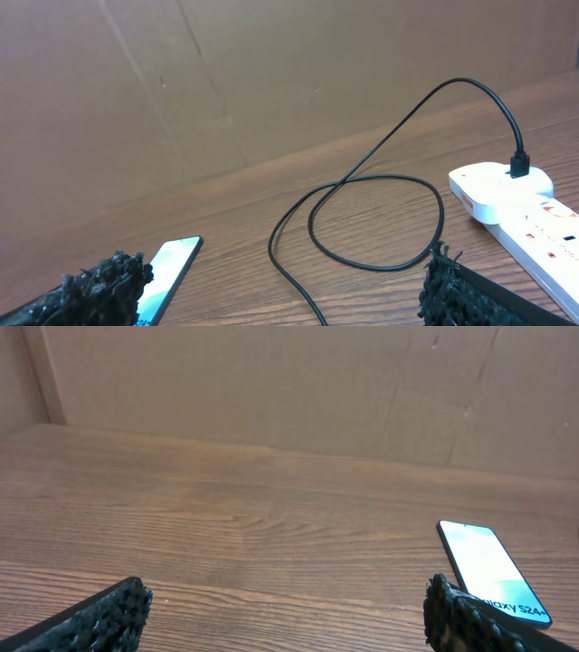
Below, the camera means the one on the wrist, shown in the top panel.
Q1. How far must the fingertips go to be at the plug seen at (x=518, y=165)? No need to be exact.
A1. 275 millimetres

